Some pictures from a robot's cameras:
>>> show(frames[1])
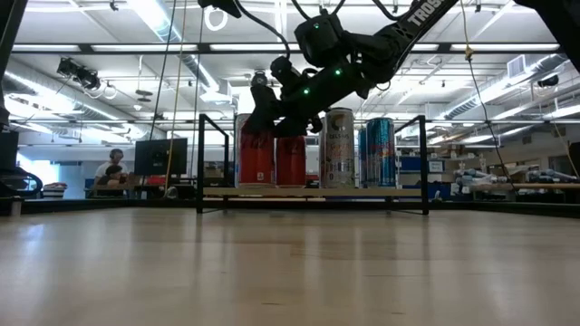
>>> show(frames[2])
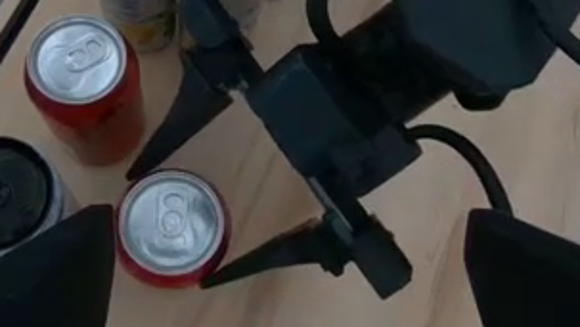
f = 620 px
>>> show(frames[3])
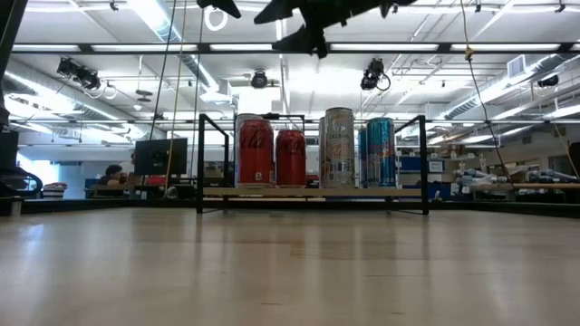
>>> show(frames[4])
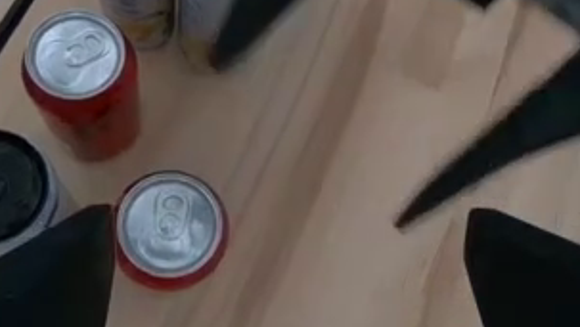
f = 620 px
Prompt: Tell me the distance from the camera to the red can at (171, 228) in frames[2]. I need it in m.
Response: About 0.324 m

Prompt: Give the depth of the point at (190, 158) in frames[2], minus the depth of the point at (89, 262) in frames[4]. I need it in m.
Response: 0.376 m

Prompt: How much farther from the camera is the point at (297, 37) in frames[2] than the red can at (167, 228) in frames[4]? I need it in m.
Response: 0.184 m

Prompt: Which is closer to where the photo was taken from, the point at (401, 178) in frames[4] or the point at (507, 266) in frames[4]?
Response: The point at (507, 266) in frames[4]

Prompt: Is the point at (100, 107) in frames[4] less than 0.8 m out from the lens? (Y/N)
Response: Y

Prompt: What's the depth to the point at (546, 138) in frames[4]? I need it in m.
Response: About 0.169 m

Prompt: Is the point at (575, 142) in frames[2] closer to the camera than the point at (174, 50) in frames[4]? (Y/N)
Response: N

